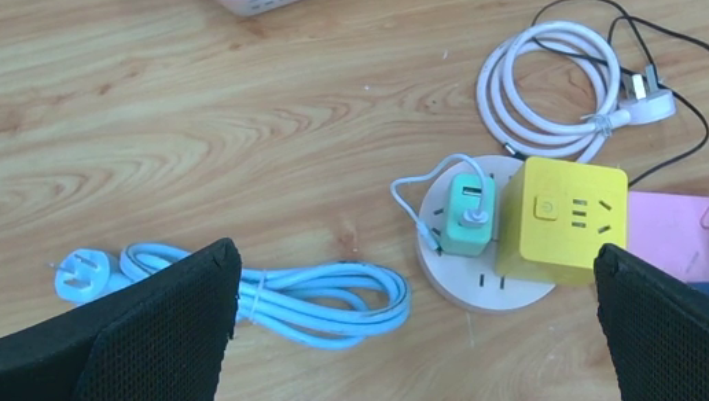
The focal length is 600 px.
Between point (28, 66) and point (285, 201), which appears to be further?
point (28, 66)

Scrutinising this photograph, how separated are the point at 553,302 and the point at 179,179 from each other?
26.7 centimetres

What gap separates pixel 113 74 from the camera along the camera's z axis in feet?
1.460

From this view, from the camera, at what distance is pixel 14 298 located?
15.97 inches

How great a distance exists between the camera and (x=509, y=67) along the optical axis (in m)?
0.415

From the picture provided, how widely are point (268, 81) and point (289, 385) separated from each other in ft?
0.692

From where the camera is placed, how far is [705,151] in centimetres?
40.6

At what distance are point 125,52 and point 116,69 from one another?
14 mm

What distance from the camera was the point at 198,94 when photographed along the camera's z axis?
43.8 centimetres

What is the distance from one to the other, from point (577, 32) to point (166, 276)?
383 millimetres

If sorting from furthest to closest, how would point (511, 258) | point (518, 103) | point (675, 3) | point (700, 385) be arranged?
point (675, 3) > point (518, 103) > point (511, 258) > point (700, 385)

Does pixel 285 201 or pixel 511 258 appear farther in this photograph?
pixel 285 201

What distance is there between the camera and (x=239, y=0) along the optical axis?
40.7 cm

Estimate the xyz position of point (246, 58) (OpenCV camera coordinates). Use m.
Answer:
(-0.078, -0.105, 0.444)

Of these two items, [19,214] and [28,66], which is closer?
[19,214]

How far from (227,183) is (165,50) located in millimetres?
116

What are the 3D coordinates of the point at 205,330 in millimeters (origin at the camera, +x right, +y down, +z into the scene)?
(-32, 28, 132)

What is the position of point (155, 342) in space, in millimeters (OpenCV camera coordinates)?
(-35, 25, 110)

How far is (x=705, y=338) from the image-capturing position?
8.7 cm

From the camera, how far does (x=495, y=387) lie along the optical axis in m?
0.373

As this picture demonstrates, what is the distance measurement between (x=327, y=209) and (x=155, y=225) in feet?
0.377

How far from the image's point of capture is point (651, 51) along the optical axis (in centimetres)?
42.9

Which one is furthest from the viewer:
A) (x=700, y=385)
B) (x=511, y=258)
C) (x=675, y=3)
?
(x=675, y=3)
